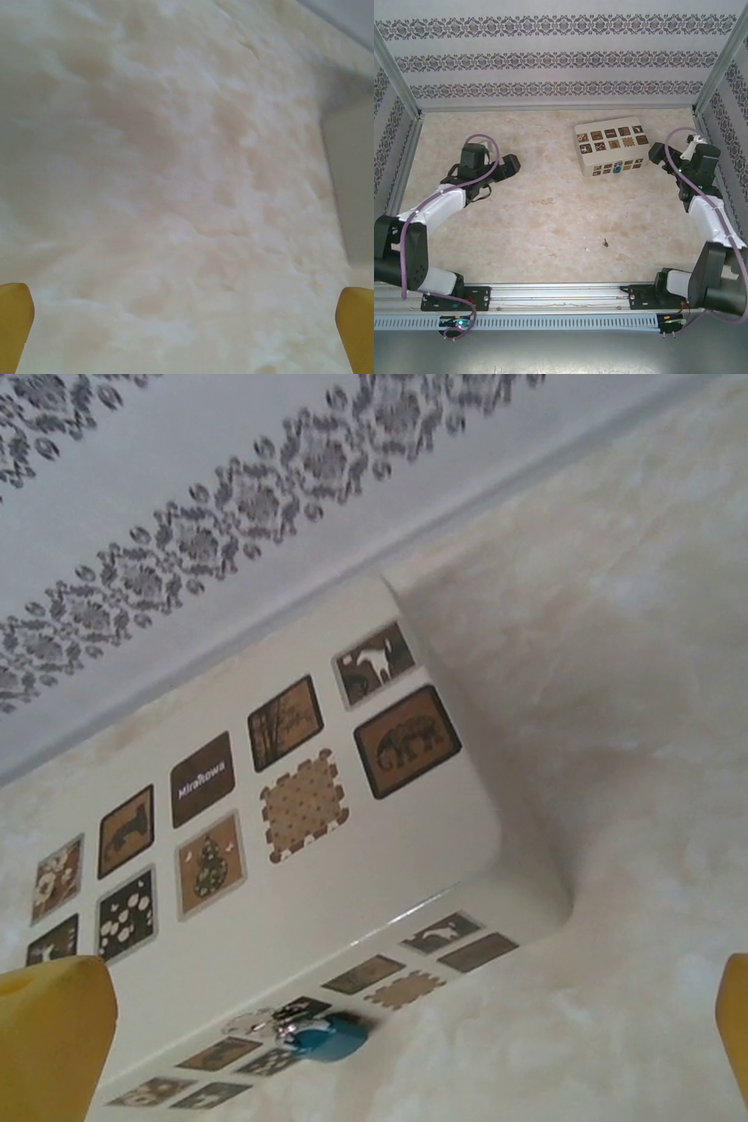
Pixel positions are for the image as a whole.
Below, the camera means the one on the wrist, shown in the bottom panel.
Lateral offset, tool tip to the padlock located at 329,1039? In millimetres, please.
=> Just about 35 mm left.
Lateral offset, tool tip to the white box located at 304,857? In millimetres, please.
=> Just about 42 mm left.
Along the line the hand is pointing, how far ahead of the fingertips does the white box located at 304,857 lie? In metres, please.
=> About 0.129 m, forward only.
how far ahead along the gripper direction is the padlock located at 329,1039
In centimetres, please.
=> It's 11.1 cm.
